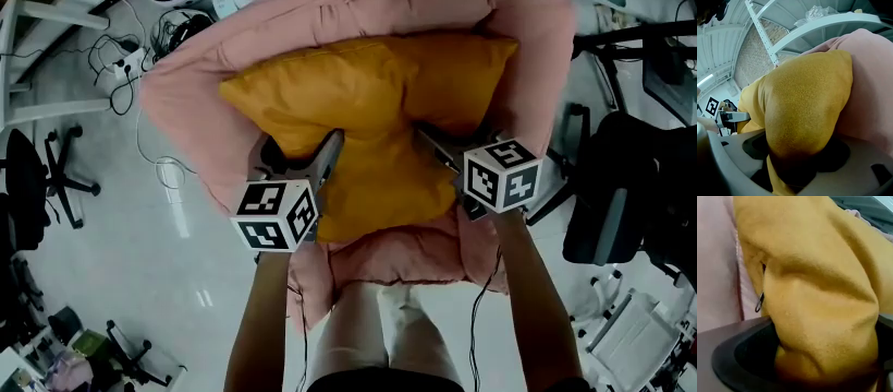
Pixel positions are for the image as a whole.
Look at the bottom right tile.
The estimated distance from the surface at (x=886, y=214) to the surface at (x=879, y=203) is 22 cm.
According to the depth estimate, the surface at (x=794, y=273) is 7 cm from the camera.
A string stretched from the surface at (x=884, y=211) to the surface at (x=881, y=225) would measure 78 cm.
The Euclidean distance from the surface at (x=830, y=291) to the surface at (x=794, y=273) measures 3 cm.
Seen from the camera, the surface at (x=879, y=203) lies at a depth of 29 cm.
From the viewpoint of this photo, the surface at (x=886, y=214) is 40 cm away.
